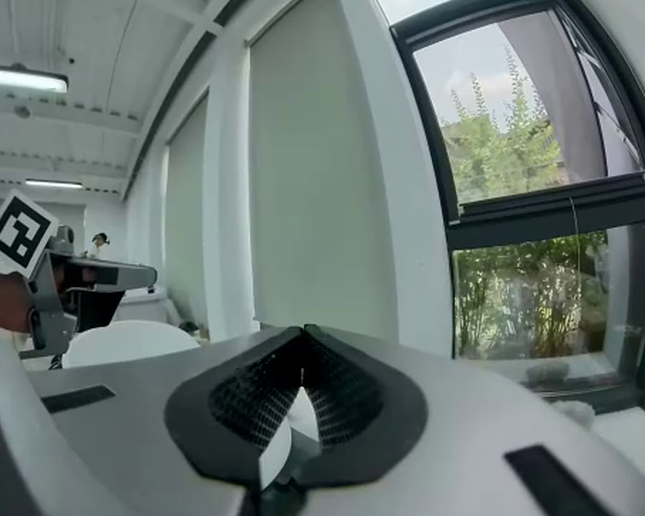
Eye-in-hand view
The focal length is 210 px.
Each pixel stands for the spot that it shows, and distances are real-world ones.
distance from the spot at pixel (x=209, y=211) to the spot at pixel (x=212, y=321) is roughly 24.5 inches
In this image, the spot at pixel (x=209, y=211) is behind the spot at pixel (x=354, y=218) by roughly 12.0 inches.
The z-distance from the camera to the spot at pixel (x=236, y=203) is 42.7 inches.
